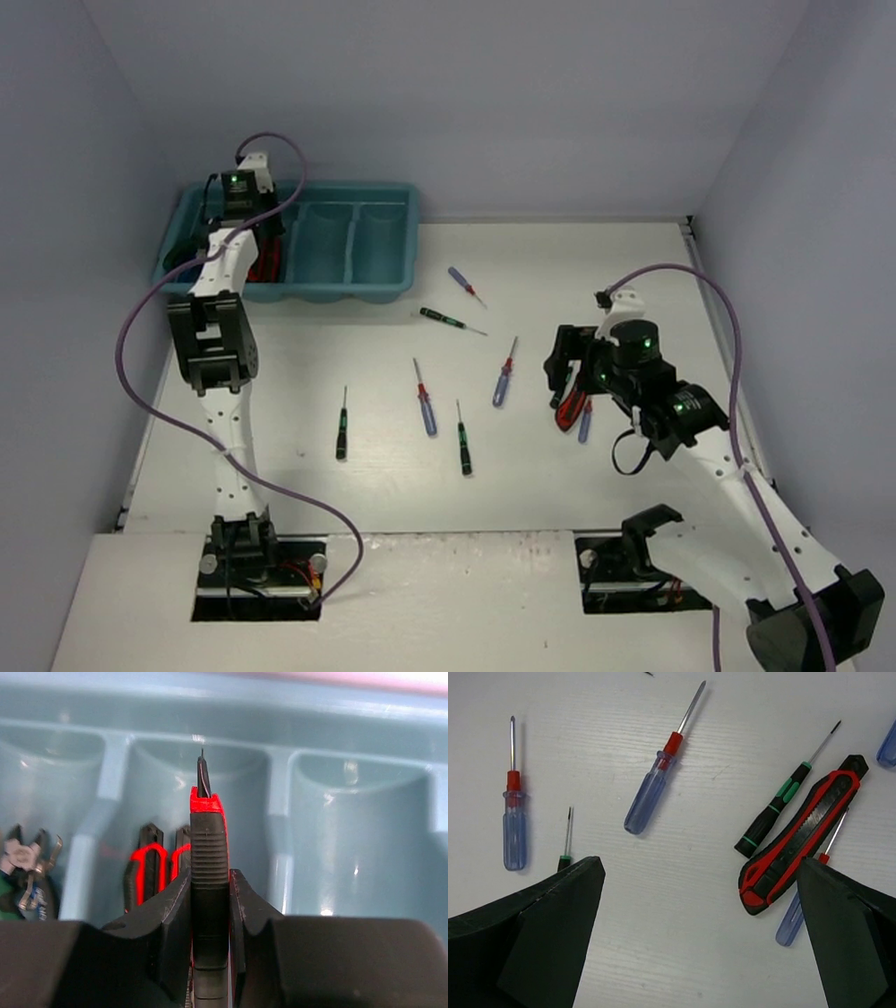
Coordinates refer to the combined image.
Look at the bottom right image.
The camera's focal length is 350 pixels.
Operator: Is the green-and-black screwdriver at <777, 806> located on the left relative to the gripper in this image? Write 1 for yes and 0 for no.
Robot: 0
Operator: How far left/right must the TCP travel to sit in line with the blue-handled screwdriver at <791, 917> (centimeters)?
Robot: right by 7.8 centimeters
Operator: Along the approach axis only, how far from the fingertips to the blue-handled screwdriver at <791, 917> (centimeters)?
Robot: approximately 4.6 centimeters
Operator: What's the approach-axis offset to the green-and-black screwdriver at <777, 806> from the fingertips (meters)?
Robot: approximately 0.122 meters
